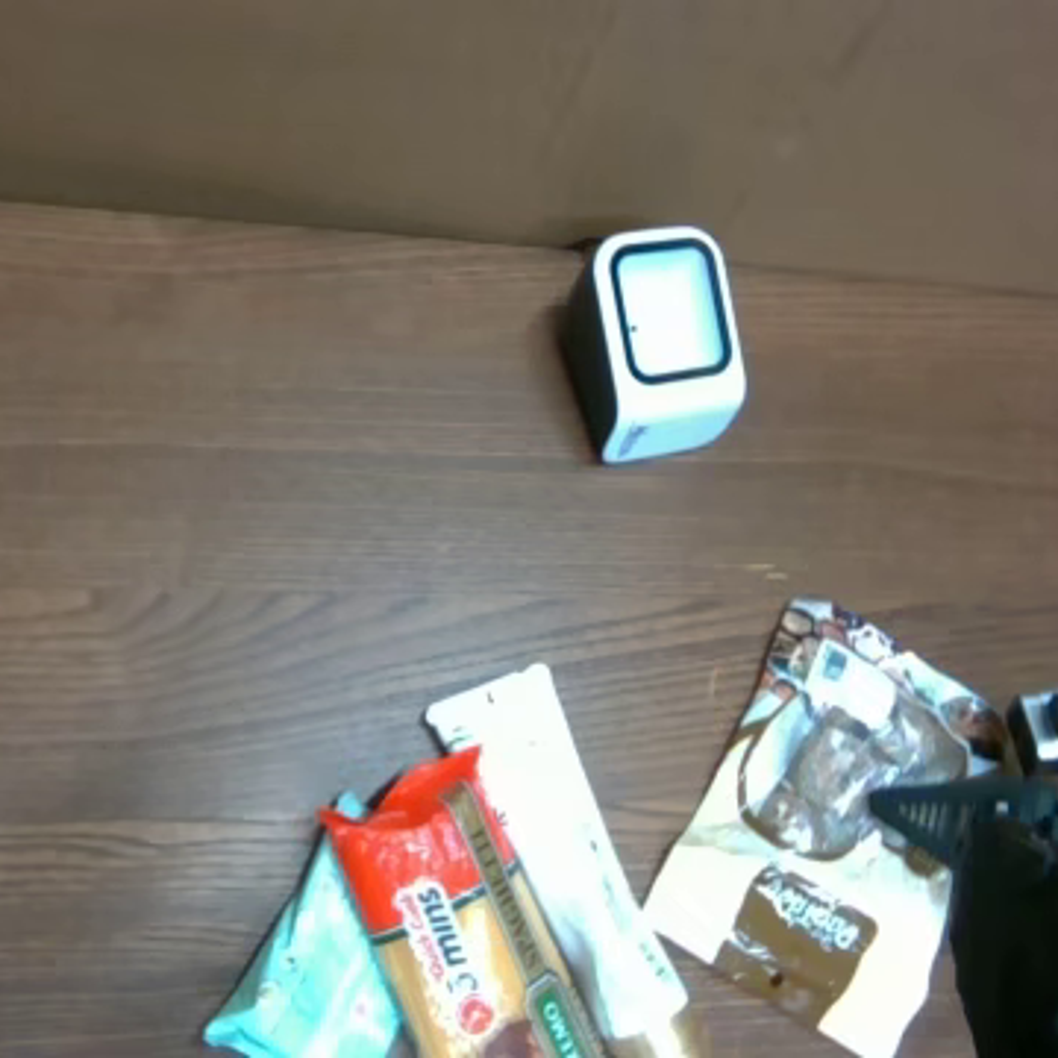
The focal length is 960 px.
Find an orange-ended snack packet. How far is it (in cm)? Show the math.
Position in the image: (468, 953)
Endpoints: (380, 963), (532, 900)
Size in the image = √((532 − 380)² + (963 − 900)²) = 165 px
Real size ≈ 8.0 cm
Depth = focal length × real size ÷ size in the image = 960 × 8.0 ÷ 165 = 46.5 cm
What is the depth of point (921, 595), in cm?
63.3
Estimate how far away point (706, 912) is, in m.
0.530
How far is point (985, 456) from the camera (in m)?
0.686
